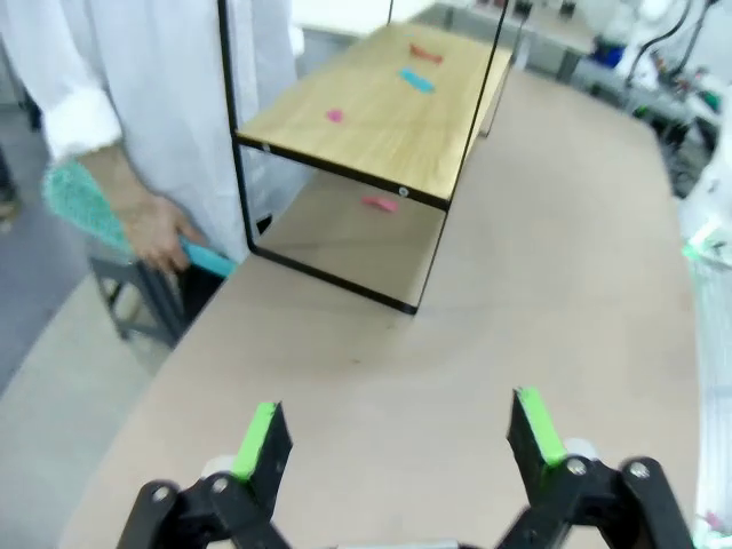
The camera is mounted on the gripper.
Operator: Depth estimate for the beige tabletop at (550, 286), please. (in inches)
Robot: 19.0 in.
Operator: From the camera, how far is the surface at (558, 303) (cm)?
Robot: 46.7 cm.
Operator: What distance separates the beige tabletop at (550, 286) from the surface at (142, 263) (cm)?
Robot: 100.9 cm.
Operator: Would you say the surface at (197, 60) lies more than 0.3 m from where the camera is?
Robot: Yes.
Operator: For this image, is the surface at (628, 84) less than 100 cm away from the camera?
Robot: No.
